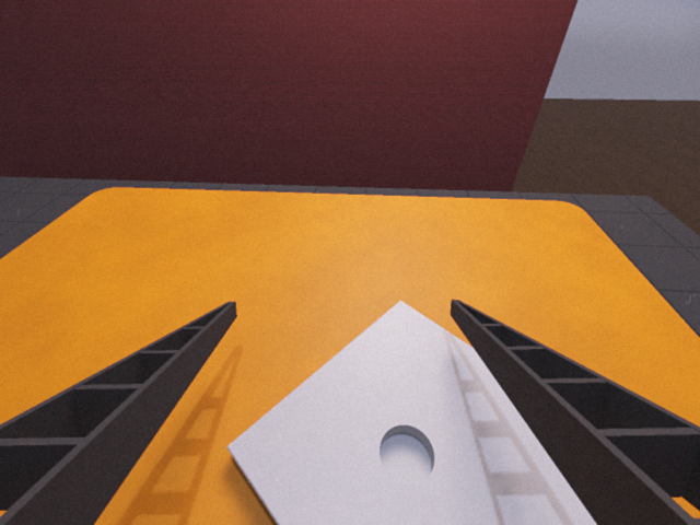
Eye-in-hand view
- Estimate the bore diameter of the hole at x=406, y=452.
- 20 millimeters
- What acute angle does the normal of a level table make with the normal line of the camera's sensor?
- 50 degrees
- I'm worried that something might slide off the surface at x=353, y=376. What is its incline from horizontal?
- 0 degrees
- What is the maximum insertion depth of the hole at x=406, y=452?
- 7 millimeters
